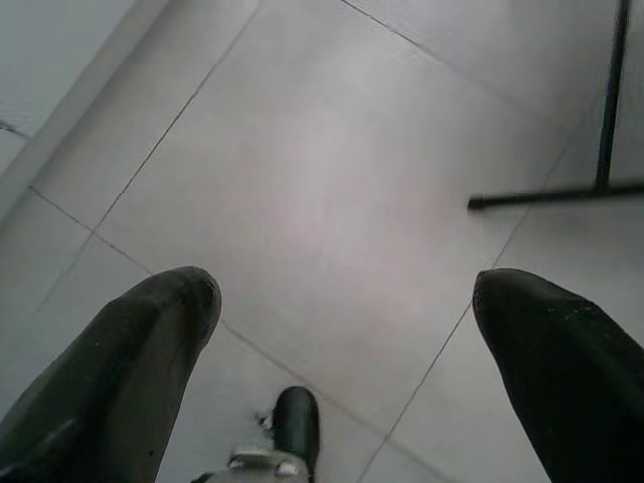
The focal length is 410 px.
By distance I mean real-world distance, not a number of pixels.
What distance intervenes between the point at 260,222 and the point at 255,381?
0.786 ft

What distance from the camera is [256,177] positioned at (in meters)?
0.64

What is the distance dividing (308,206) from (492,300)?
0.54m

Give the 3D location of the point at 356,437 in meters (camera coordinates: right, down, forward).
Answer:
(0.050, 0.290, 0.589)

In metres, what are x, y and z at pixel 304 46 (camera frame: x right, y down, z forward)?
(-0.030, -0.311, 0.666)

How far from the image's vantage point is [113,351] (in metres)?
0.06

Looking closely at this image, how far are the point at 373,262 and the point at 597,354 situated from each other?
1.798 ft

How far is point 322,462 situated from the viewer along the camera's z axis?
58.9 cm

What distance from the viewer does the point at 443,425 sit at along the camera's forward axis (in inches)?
22.77

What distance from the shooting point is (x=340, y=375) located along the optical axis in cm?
59.7

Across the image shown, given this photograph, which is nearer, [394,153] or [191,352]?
[191,352]

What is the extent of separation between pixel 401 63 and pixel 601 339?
2.197 feet

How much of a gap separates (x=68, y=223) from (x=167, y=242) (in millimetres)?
179

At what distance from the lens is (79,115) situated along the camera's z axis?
2.185 ft

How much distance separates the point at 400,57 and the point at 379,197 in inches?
9.35

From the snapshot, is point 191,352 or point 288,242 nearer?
point 191,352

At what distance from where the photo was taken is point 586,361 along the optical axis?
0.06 meters

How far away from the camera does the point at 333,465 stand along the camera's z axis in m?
0.59

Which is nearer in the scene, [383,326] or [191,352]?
[191,352]

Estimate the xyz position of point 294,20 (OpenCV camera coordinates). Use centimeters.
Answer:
(-4.7, -35.8, 67.3)

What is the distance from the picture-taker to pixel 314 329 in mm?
607
